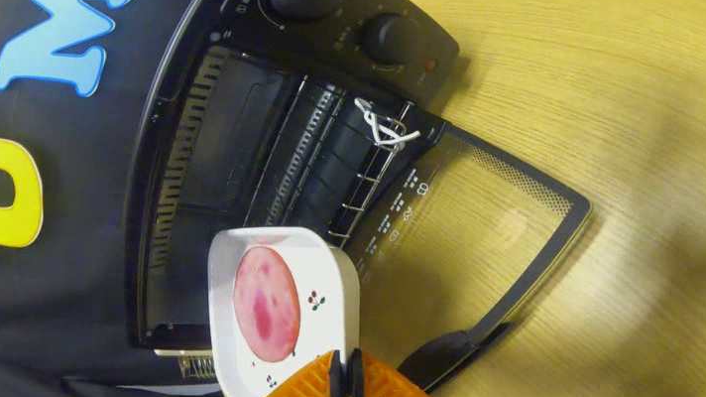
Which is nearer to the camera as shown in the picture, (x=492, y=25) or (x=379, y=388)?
(x=379, y=388)

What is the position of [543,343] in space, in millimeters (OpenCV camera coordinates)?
(107, 90, 136)

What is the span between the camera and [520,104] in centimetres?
19.1

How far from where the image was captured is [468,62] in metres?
0.235

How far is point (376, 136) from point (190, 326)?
0.225m

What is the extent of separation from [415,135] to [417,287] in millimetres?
120

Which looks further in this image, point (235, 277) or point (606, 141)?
point (235, 277)

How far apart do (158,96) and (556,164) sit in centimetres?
22.9

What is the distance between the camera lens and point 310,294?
166 mm

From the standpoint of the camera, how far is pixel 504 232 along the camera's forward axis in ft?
0.580

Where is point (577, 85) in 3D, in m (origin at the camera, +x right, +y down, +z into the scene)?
(0.147, -0.089, 0.158)

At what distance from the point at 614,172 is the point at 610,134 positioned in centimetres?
2.7

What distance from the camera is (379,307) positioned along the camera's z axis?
0.769 feet

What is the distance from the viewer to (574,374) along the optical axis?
0.114 meters

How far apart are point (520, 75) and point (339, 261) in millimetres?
195

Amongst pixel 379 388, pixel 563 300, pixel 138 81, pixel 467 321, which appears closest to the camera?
pixel 379 388

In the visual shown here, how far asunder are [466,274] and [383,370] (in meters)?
0.102

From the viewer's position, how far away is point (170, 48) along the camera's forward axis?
5.05 inches

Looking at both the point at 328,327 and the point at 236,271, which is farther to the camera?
the point at 236,271

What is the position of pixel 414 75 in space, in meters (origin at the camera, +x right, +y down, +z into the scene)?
(0.042, -0.097, 0.202)

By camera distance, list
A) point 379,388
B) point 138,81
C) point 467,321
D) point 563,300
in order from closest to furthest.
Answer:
point 379,388 < point 563,300 < point 467,321 < point 138,81

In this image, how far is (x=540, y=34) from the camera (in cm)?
18.3

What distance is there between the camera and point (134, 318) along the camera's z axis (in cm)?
18.4
